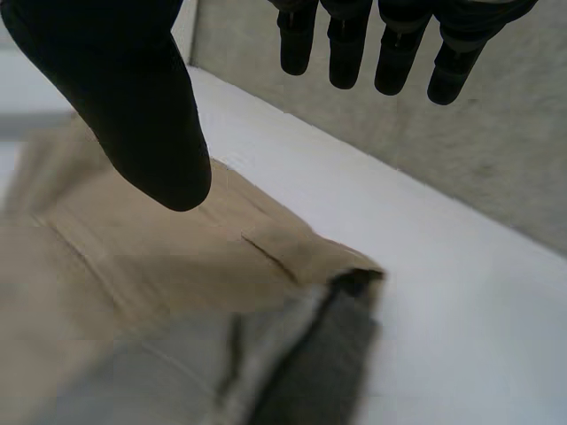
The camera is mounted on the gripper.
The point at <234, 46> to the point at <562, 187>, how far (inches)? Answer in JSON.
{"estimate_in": 29.4}
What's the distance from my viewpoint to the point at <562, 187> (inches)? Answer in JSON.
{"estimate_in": 21.7}
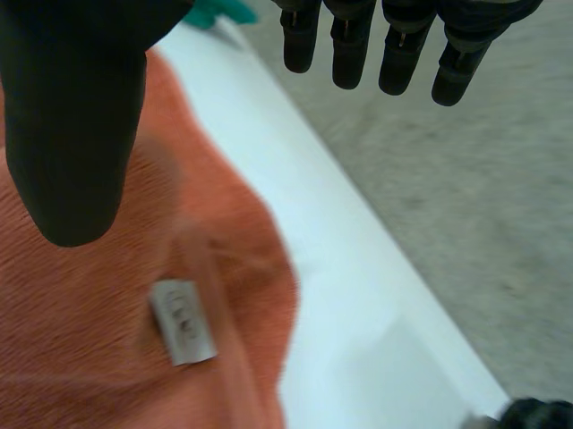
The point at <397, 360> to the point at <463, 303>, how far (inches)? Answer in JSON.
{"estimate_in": 11.1}
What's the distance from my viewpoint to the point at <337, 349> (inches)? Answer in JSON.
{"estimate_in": 13.1}
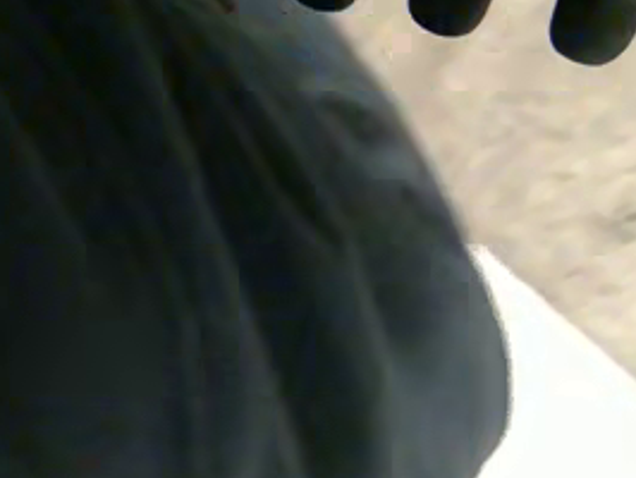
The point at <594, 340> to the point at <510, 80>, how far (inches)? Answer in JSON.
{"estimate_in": 7.1}
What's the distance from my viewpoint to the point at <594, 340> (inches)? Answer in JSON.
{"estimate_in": 25.8}
